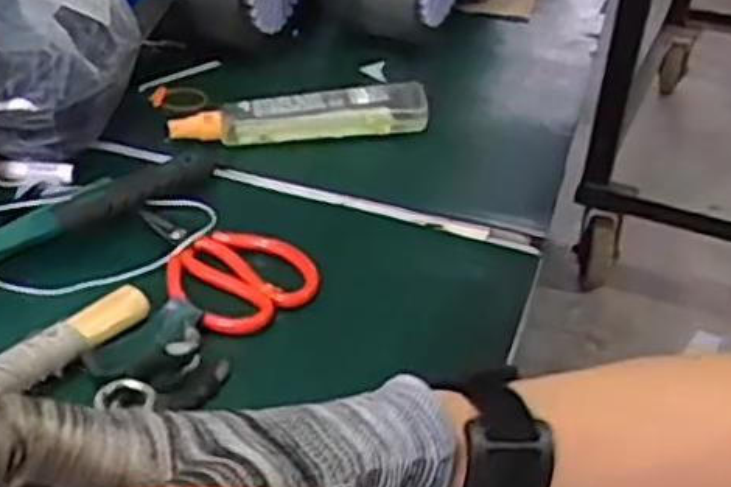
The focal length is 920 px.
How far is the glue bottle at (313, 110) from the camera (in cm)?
77.5
